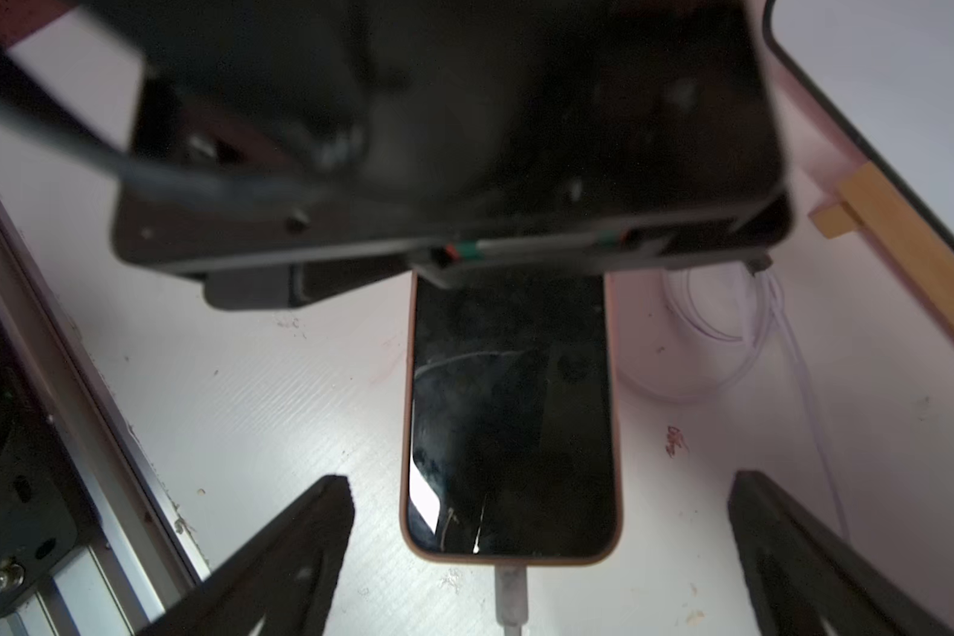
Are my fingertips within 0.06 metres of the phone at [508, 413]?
yes
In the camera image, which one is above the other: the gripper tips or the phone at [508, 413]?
the phone at [508, 413]
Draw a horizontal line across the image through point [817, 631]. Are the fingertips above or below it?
above
